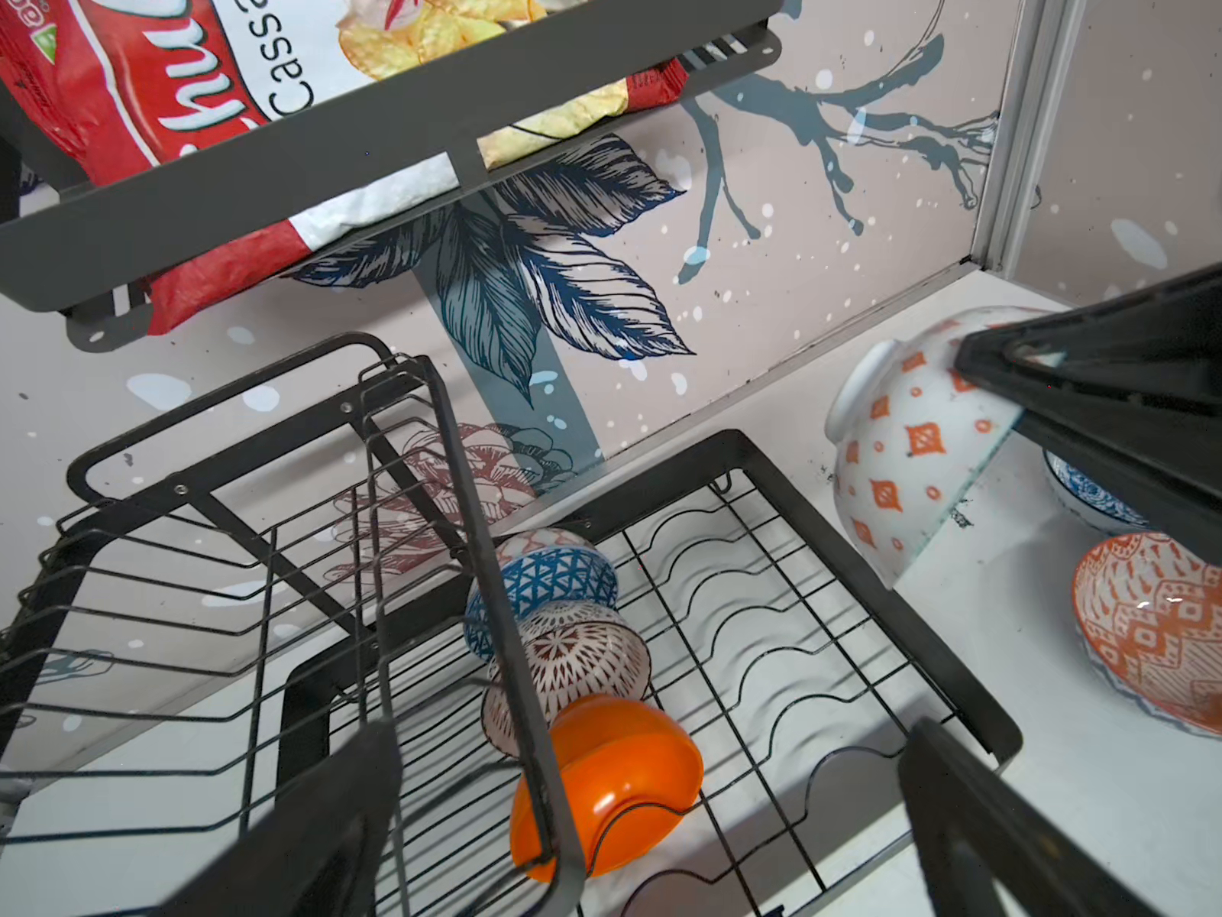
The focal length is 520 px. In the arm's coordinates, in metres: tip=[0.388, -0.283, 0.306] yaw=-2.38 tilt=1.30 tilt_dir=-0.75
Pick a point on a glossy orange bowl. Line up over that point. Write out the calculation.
Glossy orange bowl: at (612, 785)
Spot straight below the gripper: below the image
Gap right in the image ≈ -0.071 m
Gap up in the image ≈ 0.066 m
Image right, in the arm's axes = (cos(yaw), sin(yaw)) = (cos(-2.38), sin(-2.38)) = (-0.724, -0.690)
Image up, in the arm's axes = (-sin(yaw), cos(yaw)) = (0.690, -0.724)
Move = gap right * image right + gap up * image up = -0.071 * (-0.724, -0.690) + 0.066 * (0.690, -0.724) = (0.097, 0.001) m
Target = tip + move = (0.388, -0.283) + (0.097, 0.001) = (0.485, -0.282) m
Length of the move = sqrt(0.097^2 + 0.001^2) = 0.097 m
Lined up to begin with (within 0.02 m)? 0.097 >= 0.02, so no
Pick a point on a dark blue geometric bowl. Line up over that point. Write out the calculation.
Dark blue geometric bowl: at (549, 587)
Spot straight below the gripper: below the image
Gap right in the image ≈ -0.105 m
Gap up in the image ≈ 0.168 m
Image right, in the arm's axes = (cos(yaw), sin(yaw)) = (cos(-2.38), sin(-2.38)) = (-0.724, -0.690)
Image up, in the arm's axes = (-sin(yaw), cos(yaw)) = (0.690, -0.724)
Move = gap right * image right + gap up * image up = -0.105 * (-0.724, -0.690) + 0.168 * (0.690, -0.724) = (0.192, -0.049) m
Target = tip + move = (0.388, -0.283) + (0.192, -0.049) = (0.580, -0.332) m
Length of the move = sqrt(0.192^2 + (-0.049)^2) = 0.198 m
Lined up to begin with (within 0.02 m)? 0.198 >= 0.02, so no
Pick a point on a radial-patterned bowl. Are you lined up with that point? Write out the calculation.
Radial-patterned bowl: at (573, 667)
Spot straight below the gripper: below the image
Gap right in the image ≈ -0.086 m
Gap up in the image ≈ 0.117 m
Image right, in the arm's axes = (cos(yaw), sin(yaw)) = (cos(-2.38), sin(-2.38)) = (-0.724, -0.690)
Image up, in the arm's axes = (-sin(yaw), cos(yaw)) = (0.690, -0.724)
Move = gap right * image right + gap up * image up = -0.086 * (-0.724, -0.690) + 0.117 * (0.690, -0.724) = (0.143, -0.025) m
Target = tip + move = (0.388, -0.283) + (0.143, -0.025) = (0.531, -0.308) m
Length of the move = sqrt(0.143^2 + (-0.025)^2) = 0.145 m
Lined up (within 0.02 m)? 0.145 >= 0.02, so no
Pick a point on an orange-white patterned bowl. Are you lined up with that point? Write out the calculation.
Orange-white patterned bowl: at (1200, 643)
Spot straight below the gripper: below the image
Gap right in the image ≈ 0.300 m
Gap up in the image ≈ 0.120 m
Image right, in the arm's axes = (cos(yaw), sin(yaw)) = (cos(-2.38), sin(-2.38)) = (-0.724, -0.690)
Image up, in the arm's axes = (-sin(yaw), cos(yaw)) = (0.690, -0.724)
Move = gap right * image right + gap up * image up = 0.300 * (-0.724, -0.690) + 0.120 * (0.690, -0.724) = (-0.134, -0.294) m
Target = tip + move = (0.388, -0.283) + (-0.134, -0.294) = (0.254, -0.577) m
Length of the move = sqrt((-0.134)^2 + (-0.294)^2) = 0.323 m
Lined up (within 0.02 m)? 0.323 >= 0.02, so no
